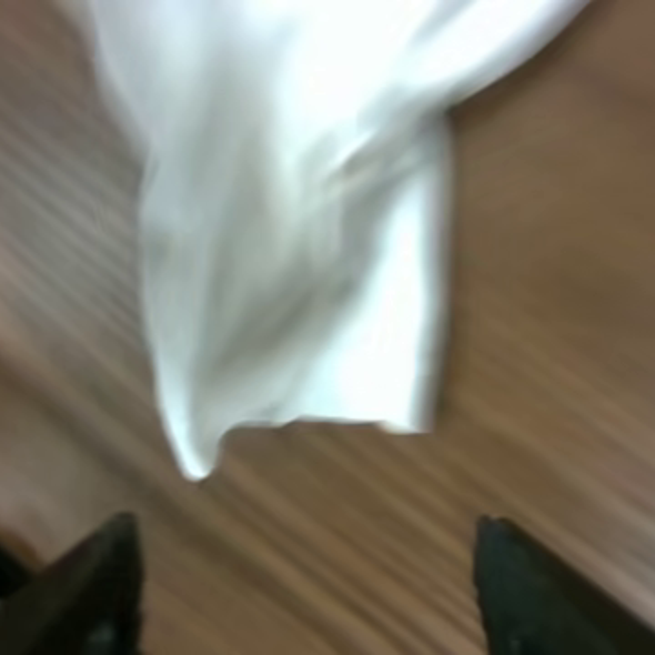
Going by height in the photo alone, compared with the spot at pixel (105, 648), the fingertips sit higher.
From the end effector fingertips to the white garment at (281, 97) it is 10.8 cm.
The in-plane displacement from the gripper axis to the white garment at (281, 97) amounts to 1.1 cm to the left and 6.2 cm up.
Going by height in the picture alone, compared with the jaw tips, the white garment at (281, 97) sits higher.
